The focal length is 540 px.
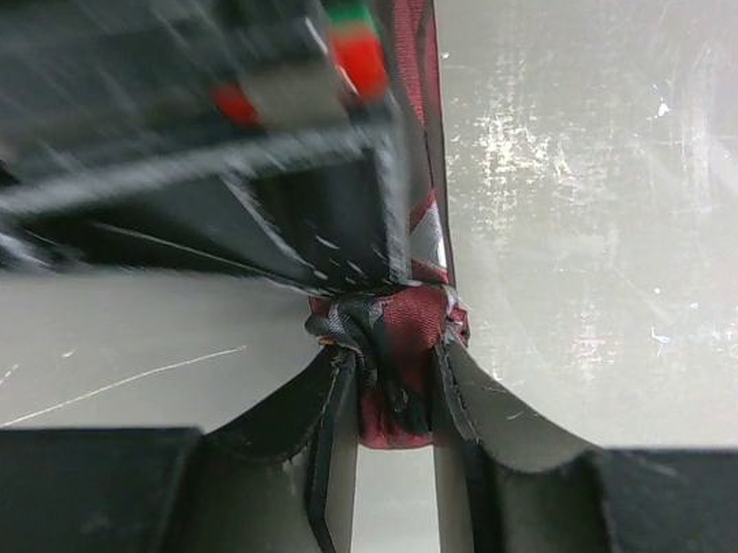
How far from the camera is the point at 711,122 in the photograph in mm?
145

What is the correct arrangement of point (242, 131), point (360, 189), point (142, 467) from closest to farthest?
1. point (142, 467)
2. point (242, 131)
3. point (360, 189)

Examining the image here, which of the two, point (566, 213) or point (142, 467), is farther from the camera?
point (566, 213)

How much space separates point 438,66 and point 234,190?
76 millimetres

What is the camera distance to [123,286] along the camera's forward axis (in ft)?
0.534

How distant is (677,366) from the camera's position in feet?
0.562

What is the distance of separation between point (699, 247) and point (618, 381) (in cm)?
5.0

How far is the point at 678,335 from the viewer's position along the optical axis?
0.167 m

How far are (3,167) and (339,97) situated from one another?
0.138ft

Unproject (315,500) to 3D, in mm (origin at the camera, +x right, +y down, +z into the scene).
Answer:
(-8, 33, 79)

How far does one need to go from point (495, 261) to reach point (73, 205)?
113mm

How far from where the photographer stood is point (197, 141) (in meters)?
0.066

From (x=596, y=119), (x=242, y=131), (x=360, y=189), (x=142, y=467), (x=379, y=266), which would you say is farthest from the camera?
(x=596, y=119)

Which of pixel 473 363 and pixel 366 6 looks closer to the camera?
pixel 366 6

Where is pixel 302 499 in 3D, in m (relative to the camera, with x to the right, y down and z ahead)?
(-0.009, 0.029, 0.069)

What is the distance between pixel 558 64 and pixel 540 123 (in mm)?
16

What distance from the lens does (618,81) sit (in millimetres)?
141

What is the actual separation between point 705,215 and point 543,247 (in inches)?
1.95

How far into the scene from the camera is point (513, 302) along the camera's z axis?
16.4 centimetres

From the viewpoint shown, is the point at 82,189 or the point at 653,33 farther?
the point at 653,33

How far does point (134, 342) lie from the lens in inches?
6.65

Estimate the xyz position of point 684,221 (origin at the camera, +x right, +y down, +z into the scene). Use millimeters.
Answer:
(94, -16, 155)

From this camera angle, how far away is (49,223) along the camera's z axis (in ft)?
0.276
